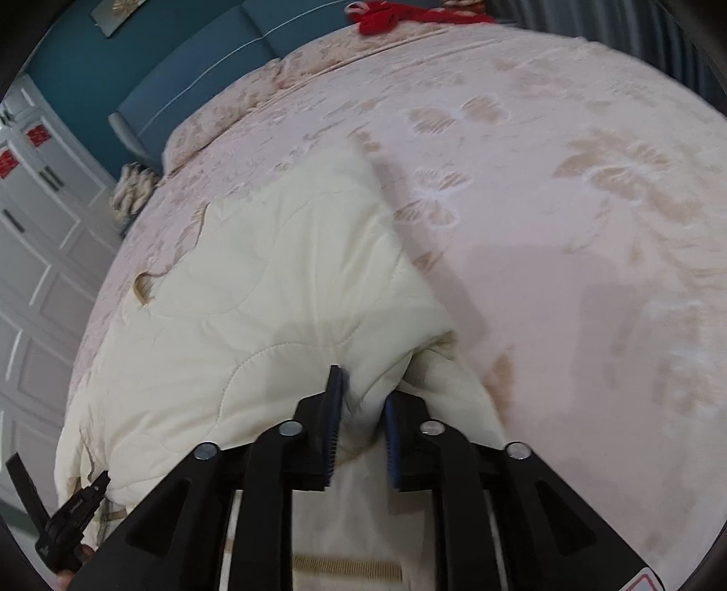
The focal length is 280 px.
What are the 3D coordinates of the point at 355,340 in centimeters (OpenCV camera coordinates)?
(-0.4, 1.5, 12.3)

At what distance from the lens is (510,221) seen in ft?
0.479

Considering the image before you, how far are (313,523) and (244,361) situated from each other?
0.101m

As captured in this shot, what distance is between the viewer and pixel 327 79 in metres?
0.638

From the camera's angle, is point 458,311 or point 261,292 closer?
point 458,311

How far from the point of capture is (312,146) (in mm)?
323

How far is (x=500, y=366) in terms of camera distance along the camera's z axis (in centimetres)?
11.1

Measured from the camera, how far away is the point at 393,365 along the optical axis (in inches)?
4.18

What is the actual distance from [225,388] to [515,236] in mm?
195

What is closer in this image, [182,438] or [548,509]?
[548,509]

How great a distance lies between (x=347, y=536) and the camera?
9.5cm

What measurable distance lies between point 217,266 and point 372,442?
0.612 feet

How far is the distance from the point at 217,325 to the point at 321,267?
0.304 ft

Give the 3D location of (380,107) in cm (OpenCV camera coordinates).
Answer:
(2.1, -27.6, 32.1)

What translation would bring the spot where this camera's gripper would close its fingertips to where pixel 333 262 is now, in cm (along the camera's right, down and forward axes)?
(-1.8, -6.0, 2.2)

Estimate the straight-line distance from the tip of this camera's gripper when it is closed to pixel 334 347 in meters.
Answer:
0.024

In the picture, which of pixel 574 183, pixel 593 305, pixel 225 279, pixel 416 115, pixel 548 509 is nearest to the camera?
pixel 548 509

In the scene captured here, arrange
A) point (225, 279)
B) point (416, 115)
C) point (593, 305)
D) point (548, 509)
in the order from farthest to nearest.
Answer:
point (416, 115), point (225, 279), point (593, 305), point (548, 509)

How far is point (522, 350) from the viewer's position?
4.32 inches

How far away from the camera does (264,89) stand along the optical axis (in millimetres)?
803

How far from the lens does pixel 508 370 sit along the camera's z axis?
108 mm

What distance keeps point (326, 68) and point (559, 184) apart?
3.432 ft

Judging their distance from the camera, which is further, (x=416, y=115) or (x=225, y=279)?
(x=416, y=115)

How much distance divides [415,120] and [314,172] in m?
0.150

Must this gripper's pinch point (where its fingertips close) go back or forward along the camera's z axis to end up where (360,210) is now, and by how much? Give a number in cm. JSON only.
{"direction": "forward", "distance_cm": 2.7}

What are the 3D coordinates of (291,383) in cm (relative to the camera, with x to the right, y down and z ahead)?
(-3.8, 4.0, 13.9)

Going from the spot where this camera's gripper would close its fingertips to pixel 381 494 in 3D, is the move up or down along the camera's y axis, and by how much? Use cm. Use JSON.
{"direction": "down", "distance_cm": 4.4}
